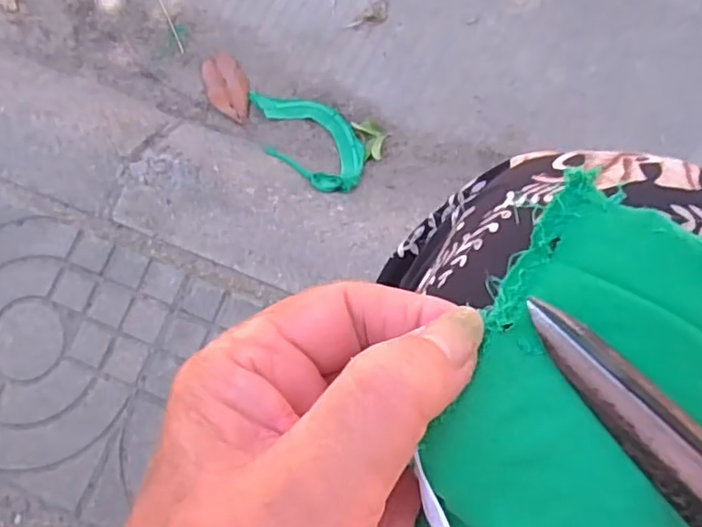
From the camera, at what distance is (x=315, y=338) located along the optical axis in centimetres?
16.4

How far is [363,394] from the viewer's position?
13.5 centimetres

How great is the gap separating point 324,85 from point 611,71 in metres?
0.369

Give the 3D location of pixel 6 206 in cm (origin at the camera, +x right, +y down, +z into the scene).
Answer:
(-42.1, -7.0, 75.9)

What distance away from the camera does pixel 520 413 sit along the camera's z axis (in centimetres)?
15.9

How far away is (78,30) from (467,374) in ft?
2.989

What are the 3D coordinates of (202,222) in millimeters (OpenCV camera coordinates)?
(-174, -48, 727)

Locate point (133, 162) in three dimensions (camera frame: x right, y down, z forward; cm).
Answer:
(-26.6, -12.4, 75.9)

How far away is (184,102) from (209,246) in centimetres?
23.9

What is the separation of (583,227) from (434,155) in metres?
0.649

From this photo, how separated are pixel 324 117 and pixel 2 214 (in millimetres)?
417

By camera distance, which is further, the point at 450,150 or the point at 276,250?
the point at 450,150

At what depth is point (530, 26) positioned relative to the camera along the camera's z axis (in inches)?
31.98

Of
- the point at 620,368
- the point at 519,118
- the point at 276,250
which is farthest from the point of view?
the point at 519,118

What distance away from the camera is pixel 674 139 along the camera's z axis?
2.494ft

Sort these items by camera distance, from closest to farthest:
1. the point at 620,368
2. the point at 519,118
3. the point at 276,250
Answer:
the point at 620,368, the point at 276,250, the point at 519,118

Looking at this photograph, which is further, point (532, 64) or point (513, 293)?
point (532, 64)

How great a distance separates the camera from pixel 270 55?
84.3 centimetres

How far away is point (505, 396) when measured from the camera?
0.160 metres

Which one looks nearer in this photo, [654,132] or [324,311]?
[324,311]

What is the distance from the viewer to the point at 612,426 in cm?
15.6

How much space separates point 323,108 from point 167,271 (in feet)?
0.963

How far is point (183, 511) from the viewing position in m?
0.133
